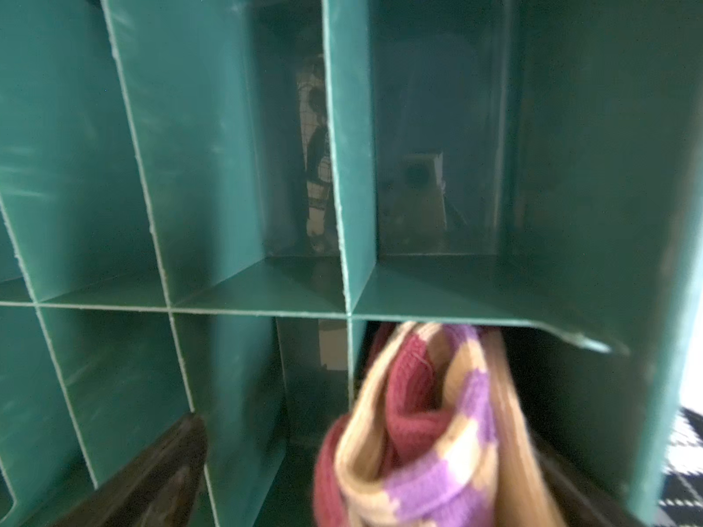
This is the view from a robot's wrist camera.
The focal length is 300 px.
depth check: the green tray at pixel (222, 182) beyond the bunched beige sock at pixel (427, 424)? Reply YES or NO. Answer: YES
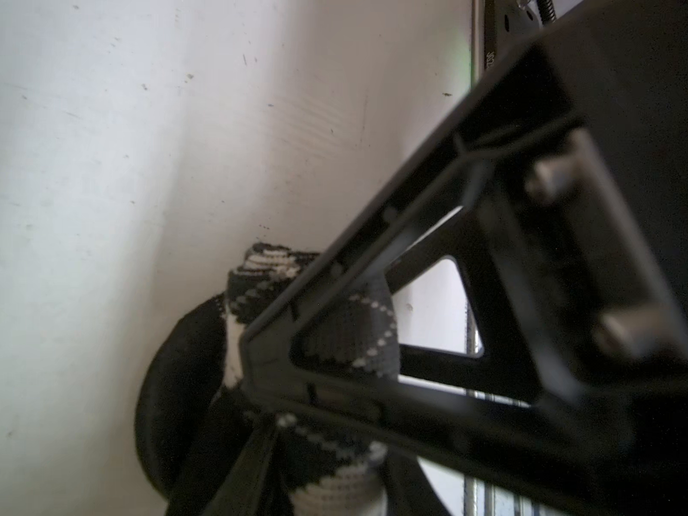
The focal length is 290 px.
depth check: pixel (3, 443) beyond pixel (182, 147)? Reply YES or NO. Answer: NO
